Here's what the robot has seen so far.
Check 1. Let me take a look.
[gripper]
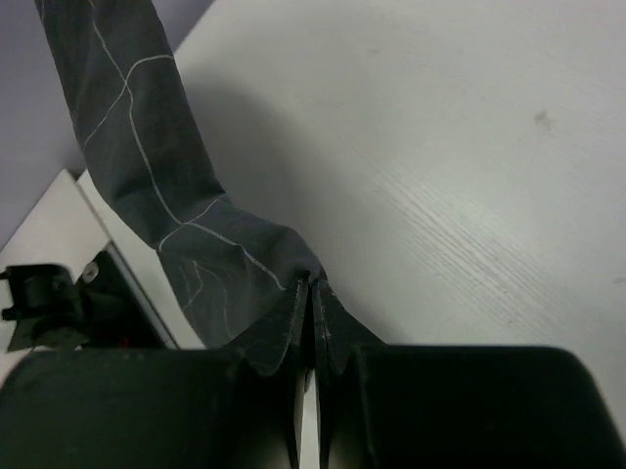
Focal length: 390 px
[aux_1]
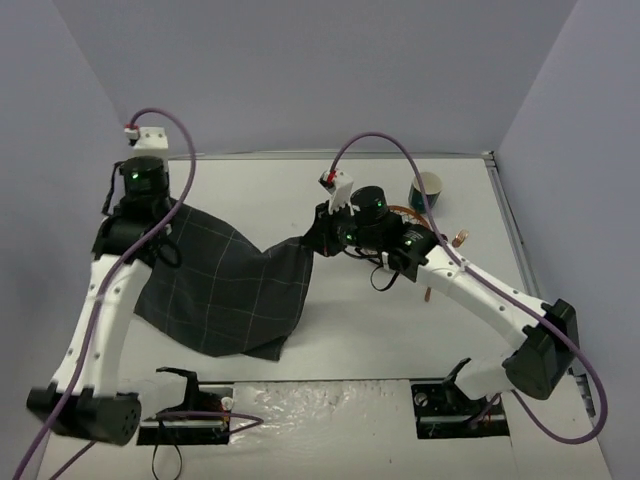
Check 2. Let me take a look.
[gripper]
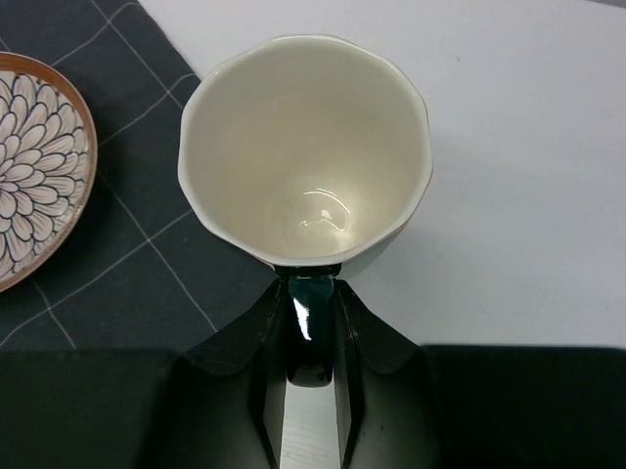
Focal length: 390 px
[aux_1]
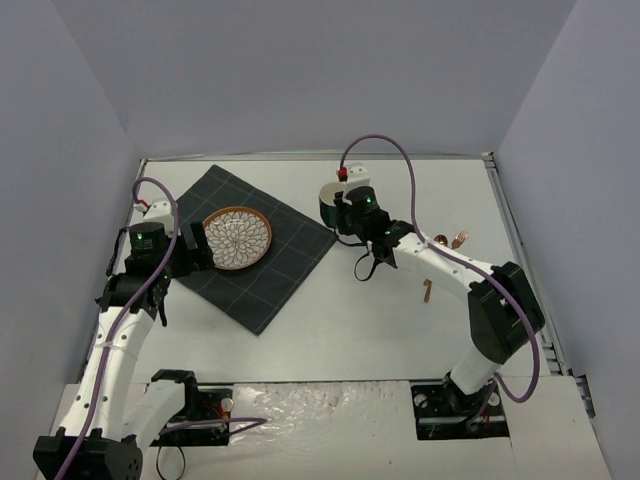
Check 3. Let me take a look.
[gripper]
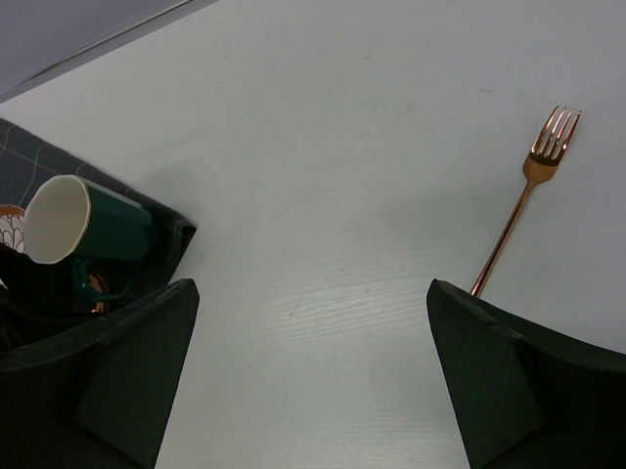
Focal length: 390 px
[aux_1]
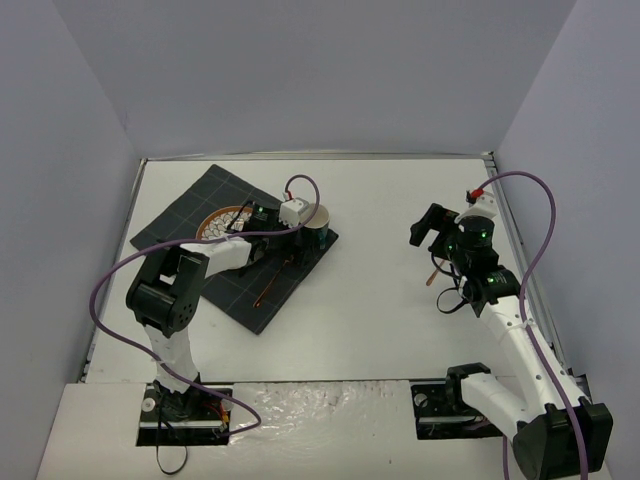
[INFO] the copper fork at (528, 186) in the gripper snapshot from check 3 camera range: 304 millimetres
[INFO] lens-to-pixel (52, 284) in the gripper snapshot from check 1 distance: 409 millimetres
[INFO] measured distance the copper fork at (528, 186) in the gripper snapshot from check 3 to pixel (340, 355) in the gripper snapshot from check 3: 206 millimetres
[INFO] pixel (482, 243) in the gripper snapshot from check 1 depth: 344 millimetres
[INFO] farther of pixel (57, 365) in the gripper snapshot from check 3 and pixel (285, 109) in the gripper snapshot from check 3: pixel (285, 109) in the gripper snapshot from check 3
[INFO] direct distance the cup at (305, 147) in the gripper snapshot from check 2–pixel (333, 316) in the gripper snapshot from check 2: 70 millimetres
